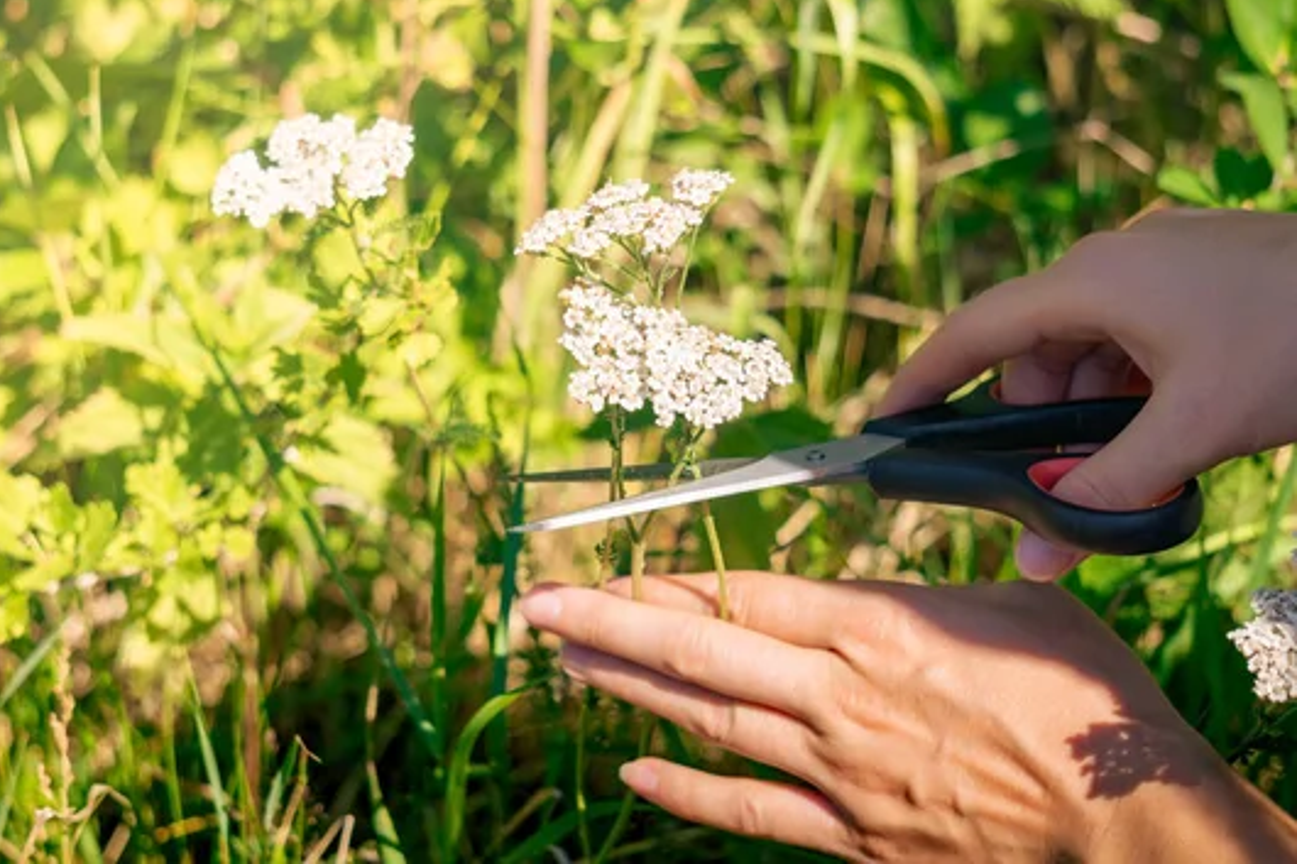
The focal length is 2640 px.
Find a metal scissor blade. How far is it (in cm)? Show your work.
Position in the image: (737, 480)
Endpoints: (512, 529), (899, 441)
Apparent size = √((899 - 512)² + (529 - 441)²) = 397 px
True size ≈ 11.3 cm
Depth = focal length · true size / apparent size = 2640 · 11.3 / 397 = 75.1 cm
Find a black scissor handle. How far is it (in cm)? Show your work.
Position in the image: (1033, 498)
Endpoints: (869, 461), (1192, 532)
Apparent size = √((1192 - 869)² + (532 - 461)²) = 331 px
True size ≈ 9.0 cm
Depth = focal length · true size / apparent size = 2640 · 9.0 / 331 = 71.8 cm
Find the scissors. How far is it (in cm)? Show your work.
Position in the image: (938, 473)
Endpoints: (527, 473), (1197, 483)
Apparent size = √((1197 - 527)² + (483 - 473)²) = 670 px
True size ≈ 18.9 cm
Depth = focal length · true size / apparent size = 2640 · 18.9 / 670 = 74.5 cm
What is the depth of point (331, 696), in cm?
93.1
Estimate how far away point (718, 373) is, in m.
0.681
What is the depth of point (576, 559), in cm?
96.5
